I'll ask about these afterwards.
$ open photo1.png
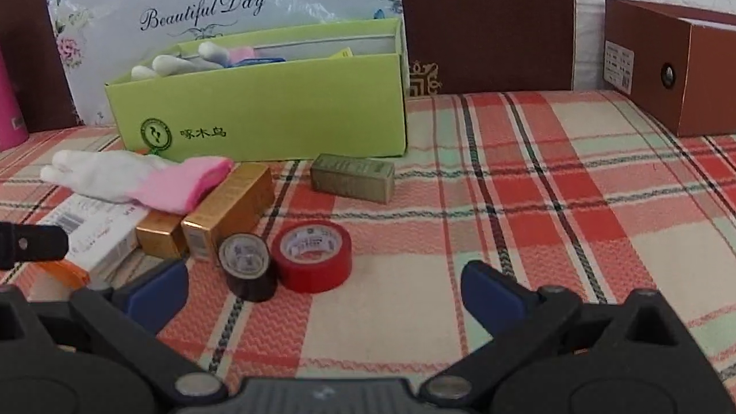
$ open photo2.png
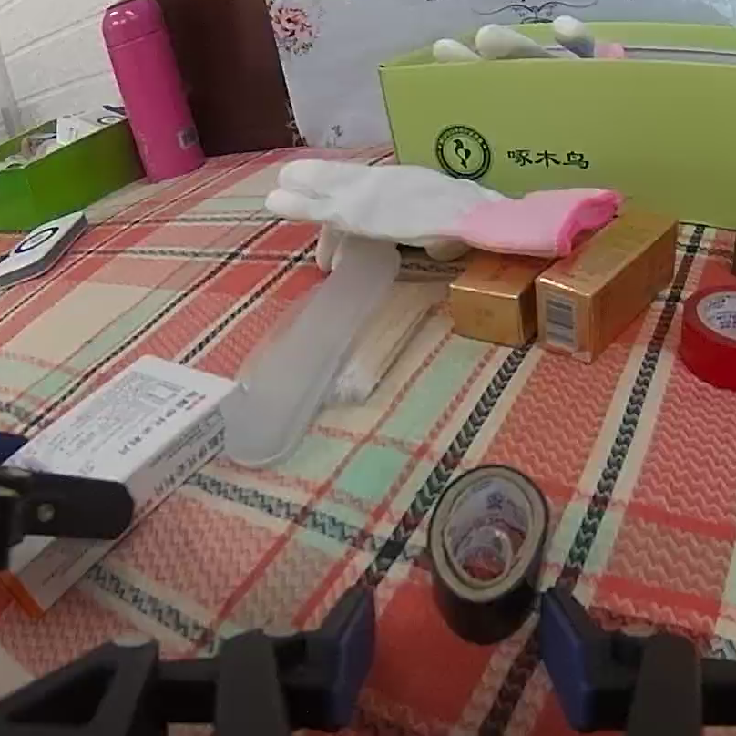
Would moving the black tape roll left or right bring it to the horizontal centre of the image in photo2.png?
Left.

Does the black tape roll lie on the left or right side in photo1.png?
Left.

